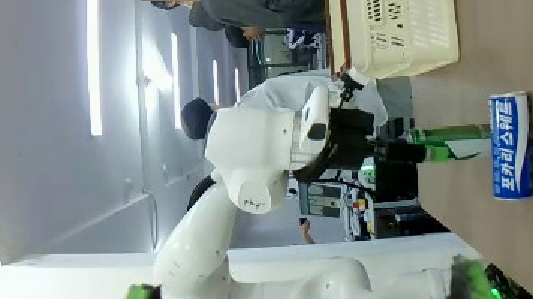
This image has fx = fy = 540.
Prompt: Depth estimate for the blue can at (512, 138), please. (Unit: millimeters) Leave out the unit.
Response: 635

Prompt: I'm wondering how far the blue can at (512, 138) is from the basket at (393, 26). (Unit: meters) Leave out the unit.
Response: 0.353

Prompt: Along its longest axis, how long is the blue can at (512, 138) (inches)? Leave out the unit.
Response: 5.2

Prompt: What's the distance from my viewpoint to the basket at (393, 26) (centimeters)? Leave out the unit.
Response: 91.0

